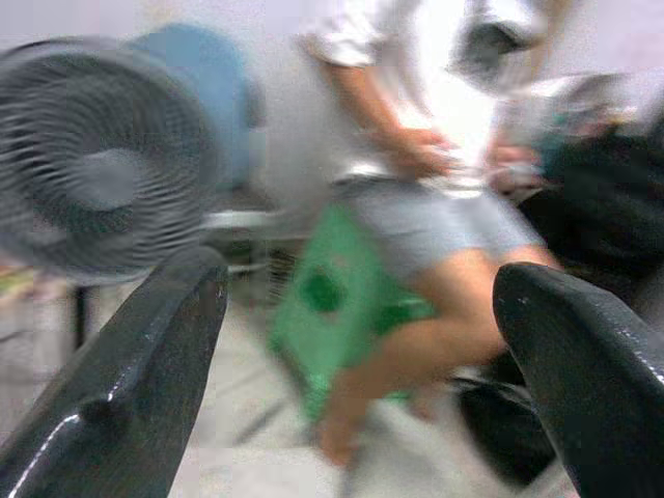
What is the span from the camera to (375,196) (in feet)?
2.930

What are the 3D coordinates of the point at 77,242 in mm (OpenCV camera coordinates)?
(-303, -7, 493)

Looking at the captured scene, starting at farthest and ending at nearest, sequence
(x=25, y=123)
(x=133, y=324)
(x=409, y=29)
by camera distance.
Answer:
(x=409, y=29), (x=25, y=123), (x=133, y=324)

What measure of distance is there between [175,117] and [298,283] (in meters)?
0.724

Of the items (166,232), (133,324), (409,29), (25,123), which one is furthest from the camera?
(409,29)

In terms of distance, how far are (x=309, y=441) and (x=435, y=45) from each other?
0.927 m

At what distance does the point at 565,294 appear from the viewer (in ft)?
0.259

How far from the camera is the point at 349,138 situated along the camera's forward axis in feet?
3.042

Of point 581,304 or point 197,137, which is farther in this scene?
point 197,137

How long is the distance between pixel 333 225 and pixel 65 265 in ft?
2.227

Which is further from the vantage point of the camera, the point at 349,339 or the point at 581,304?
the point at 349,339

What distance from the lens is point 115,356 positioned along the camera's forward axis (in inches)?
2.37

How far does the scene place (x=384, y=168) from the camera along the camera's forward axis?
34.65 inches

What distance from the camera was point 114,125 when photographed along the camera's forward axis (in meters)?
0.467

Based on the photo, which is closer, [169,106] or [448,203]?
[169,106]

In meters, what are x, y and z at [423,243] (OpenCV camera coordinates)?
(0.168, -0.010, 0.818)

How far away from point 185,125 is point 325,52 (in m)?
0.431

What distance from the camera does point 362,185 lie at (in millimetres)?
911

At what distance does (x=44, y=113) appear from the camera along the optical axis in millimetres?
427

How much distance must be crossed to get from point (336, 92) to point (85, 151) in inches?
21.39

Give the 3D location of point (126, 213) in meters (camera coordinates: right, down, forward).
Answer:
(-0.253, -0.043, 0.506)

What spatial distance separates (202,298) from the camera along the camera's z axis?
8.1 cm

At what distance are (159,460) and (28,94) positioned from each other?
47.9 cm
